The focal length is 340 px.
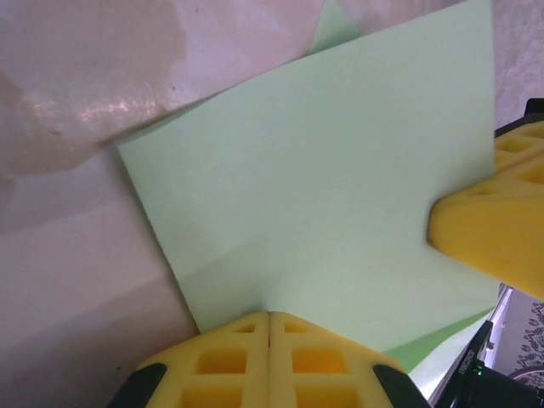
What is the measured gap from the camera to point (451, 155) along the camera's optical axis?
99 millimetres

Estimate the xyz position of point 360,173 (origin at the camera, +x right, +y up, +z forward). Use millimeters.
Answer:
(25, 9, 89)

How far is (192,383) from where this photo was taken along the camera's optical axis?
0.06m

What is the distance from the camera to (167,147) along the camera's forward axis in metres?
0.06

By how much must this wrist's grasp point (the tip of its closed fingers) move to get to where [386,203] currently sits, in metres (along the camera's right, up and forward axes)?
(0.034, 0.035, 0.002)

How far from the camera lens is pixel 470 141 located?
0.10 meters

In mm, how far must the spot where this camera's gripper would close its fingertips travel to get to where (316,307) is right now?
15

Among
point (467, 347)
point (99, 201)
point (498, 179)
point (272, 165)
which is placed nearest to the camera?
point (99, 201)

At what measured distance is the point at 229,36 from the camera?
0.219 feet

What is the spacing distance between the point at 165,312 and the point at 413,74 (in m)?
0.08

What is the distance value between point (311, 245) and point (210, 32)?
0.05 meters

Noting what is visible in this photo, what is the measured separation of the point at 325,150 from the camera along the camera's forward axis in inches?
3.25

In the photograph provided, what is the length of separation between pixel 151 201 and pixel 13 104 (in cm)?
2.5

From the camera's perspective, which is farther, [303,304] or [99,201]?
[303,304]

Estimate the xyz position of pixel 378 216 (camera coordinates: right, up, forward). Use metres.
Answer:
(0.032, -0.003, 0.096)

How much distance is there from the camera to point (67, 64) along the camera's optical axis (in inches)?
1.90

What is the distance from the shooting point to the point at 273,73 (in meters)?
0.08

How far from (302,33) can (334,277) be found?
0.212 feet

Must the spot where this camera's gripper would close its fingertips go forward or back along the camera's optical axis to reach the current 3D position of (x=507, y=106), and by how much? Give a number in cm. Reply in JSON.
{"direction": "forward", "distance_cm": 16.4}

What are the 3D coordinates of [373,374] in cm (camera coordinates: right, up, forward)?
(2.0, -3.1, 6.1)

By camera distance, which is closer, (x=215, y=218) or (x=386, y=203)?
(x=215, y=218)

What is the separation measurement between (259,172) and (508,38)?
0.24 m

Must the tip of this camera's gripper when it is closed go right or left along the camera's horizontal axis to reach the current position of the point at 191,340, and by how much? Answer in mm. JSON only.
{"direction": "left", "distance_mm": 17}

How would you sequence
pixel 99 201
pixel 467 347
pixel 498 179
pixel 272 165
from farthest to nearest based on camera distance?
pixel 467 347, pixel 498 179, pixel 272 165, pixel 99 201

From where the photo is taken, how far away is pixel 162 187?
63mm

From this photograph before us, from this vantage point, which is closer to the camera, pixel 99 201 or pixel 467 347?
pixel 99 201
